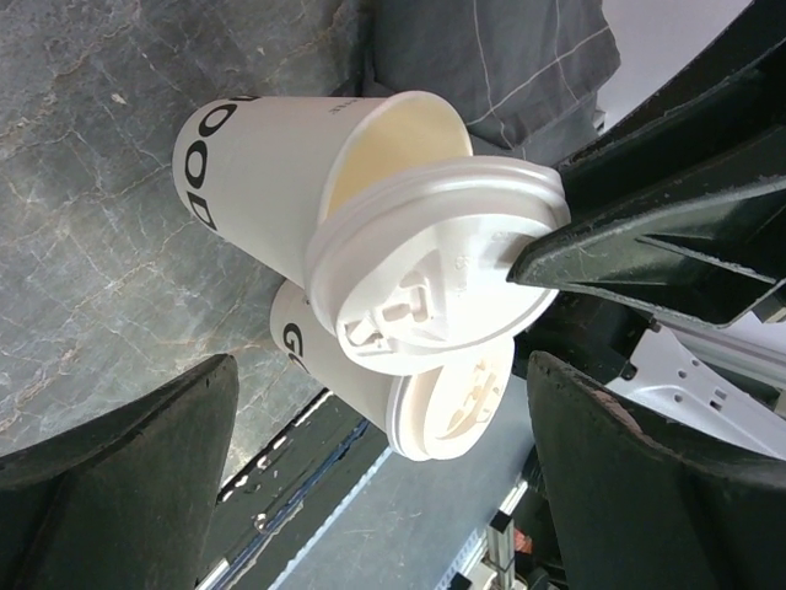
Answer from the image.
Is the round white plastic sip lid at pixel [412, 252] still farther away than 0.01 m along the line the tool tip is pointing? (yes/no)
Yes.
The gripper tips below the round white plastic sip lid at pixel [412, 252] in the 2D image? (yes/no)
Yes.
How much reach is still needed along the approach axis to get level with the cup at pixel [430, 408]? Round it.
Roughly 3 cm.
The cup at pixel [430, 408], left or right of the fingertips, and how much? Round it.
2 cm right.
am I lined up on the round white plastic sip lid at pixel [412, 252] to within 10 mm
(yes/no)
No.
